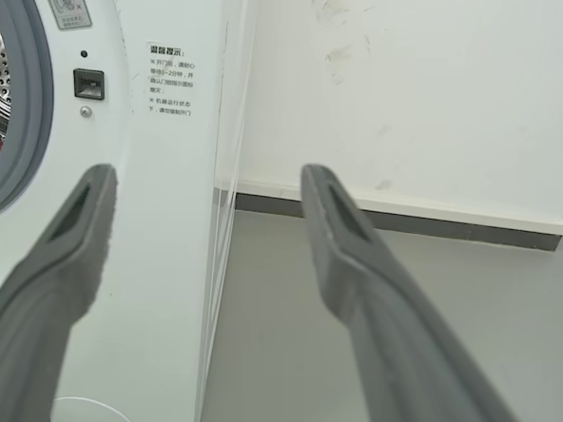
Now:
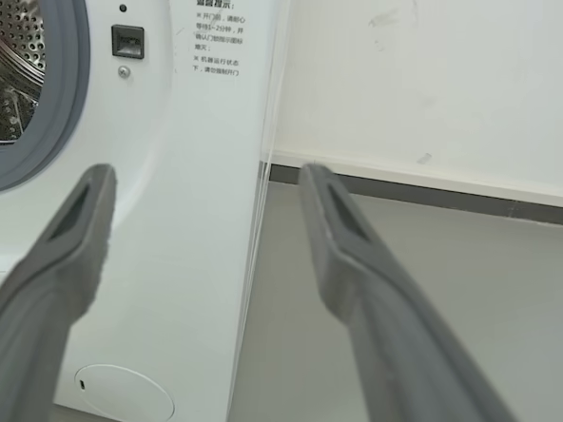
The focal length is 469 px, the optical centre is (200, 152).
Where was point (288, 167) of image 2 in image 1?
[252, 195]
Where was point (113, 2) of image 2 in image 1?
[75, 48]
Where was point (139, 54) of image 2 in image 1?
[99, 96]
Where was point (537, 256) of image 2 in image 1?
[492, 276]
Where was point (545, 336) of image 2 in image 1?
[500, 354]
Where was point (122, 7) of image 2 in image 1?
[83, 52]
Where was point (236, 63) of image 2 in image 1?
[188, 104]
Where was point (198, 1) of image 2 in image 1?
[151, 49]
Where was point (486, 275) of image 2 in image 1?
[444, 296]
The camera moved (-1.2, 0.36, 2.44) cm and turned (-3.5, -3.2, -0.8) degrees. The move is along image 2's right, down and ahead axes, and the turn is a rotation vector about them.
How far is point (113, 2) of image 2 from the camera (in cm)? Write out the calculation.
Same point in image 1: (75, 48)
Lens distortion: small
With the camera's turn undone = (75, 48) rotated by (3.5, 3.2, 0.8) degrees = (103, 18)
Disparity in y = 18 − 2 = 16 px
Pixels from centre = 18 − 152 = -134 px
Depth = (focal length × move down − pixels from centre × move ahead) ÷ disparity = (469 × 0.36 − (-134) × 2.44) ÷ 16 = (168.84 − (-326.96)) ÷ 16 = 495.8 ÷ 16 = 31.0 cm
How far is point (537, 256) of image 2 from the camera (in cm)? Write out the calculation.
Same point in image 1: (492, 276)
Lens distortion: too large to triangulate
Estimated depth ≈ 84.3 cm
